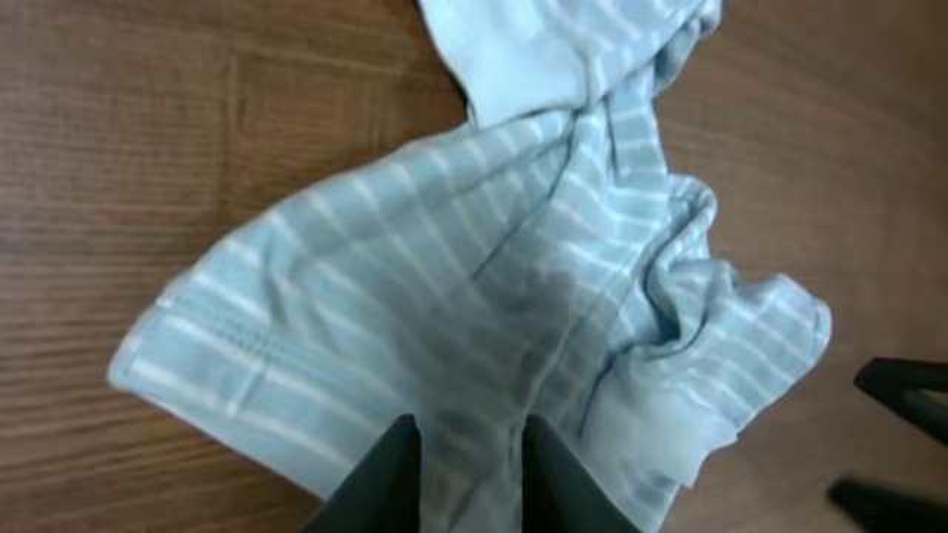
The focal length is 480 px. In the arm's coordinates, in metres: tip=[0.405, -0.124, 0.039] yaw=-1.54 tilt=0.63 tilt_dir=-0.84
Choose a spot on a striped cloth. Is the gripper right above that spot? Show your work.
Striped cloth: at (479, 286)
Spot straight below the gripper: (387, 373)
Offset right in the picture ≈ 0.030 m
Offset up in the picture ≈ 0.024 m
Picture right, in the arm's axes = (cos(yaw), sin(yaw)) = (cos(-1.54), sin(-1.54)) = (0.031, -1.000)
Picture up, in the arm's axes = (-sin(yaw), cos(yaw)) = (1.000, 0.031)
Move = offset right × picture right + offset up × picture up = 0.030 × (0.031, -1.000) + 0.024 × (1.000, 0.031) = (0.025, -0.029) m
Target = tip + move = (0.405, -0.124) + (0.025, -0.029) = (0.430, -0.153) m
Distance to move = √(0.025² + (-0.029)²) = 0.038 m
Lined up (within 0.02 m)? 0.038 ≥ 0.02, so no
